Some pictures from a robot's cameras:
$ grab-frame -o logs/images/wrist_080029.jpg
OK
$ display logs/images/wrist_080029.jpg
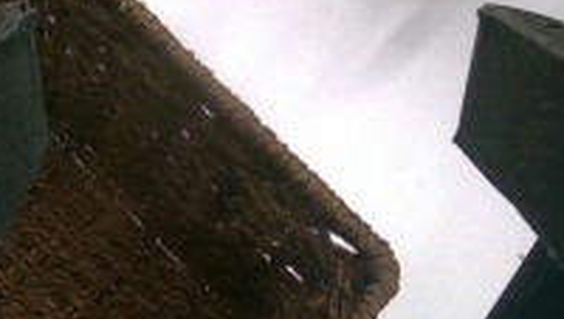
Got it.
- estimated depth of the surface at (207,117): 176 mm
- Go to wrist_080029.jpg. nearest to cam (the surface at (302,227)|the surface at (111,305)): the surface at (302,227)
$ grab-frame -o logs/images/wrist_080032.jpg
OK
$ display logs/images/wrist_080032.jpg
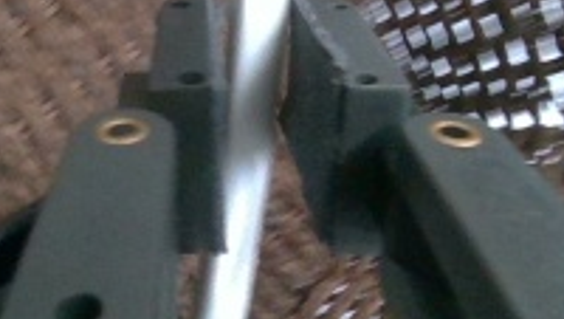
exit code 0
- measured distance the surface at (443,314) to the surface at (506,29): 188 mm
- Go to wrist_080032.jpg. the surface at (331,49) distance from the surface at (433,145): 21 mm
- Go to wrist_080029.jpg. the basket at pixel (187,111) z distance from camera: 181 mm
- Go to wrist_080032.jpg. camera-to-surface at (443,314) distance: 72 mm
